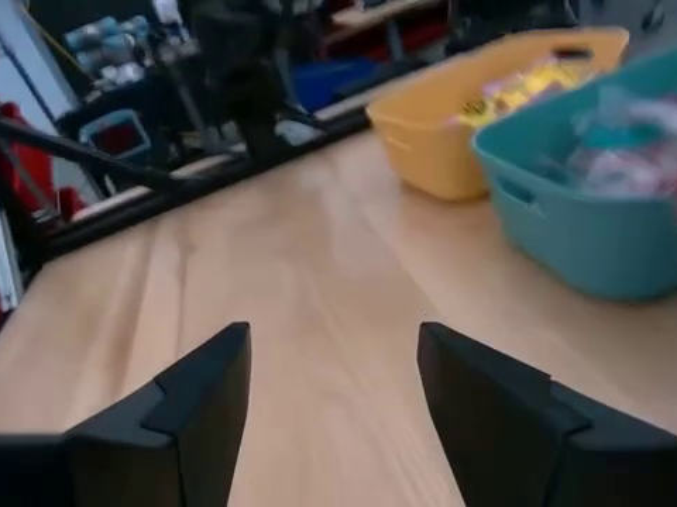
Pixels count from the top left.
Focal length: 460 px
Query: Tell the distance of the fingers tips to the dark teal bin @ (611, 244). (Unit: inches) Digits only.
Result: 7.6
